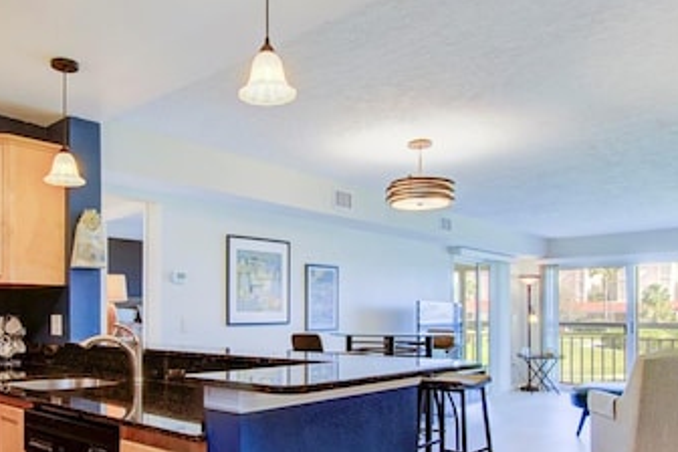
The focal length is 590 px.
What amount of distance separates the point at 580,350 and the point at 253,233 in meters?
6.75

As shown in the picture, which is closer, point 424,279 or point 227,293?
point 227,293

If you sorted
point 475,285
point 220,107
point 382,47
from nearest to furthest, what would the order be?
point 382,47, point 220,107, point 475,285

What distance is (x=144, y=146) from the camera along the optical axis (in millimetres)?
4047

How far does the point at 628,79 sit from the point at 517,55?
2.53 ft

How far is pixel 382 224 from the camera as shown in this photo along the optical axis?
6438 mm

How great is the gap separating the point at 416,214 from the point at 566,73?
3559mm

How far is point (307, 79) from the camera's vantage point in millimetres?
3361

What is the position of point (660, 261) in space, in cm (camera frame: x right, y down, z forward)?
(460, 56, 923)

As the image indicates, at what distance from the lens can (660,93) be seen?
12.2ft

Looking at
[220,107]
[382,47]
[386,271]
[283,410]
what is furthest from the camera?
[386,271]

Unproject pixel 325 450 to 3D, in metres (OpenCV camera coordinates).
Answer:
(-0.04, 0.64, 1.64)

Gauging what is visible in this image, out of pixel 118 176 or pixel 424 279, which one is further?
pixel 424 279

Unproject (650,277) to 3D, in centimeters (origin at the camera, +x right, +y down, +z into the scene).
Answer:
(457, 82, 942)

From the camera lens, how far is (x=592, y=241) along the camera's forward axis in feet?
31.3

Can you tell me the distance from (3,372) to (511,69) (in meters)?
3.12

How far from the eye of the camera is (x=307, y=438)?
159cm

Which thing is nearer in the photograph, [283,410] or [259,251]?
[283,410]

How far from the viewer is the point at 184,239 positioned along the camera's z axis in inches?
193

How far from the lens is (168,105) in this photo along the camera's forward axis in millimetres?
3657

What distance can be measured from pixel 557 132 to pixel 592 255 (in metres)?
5.70

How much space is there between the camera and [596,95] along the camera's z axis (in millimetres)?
3718

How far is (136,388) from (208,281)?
2.76m
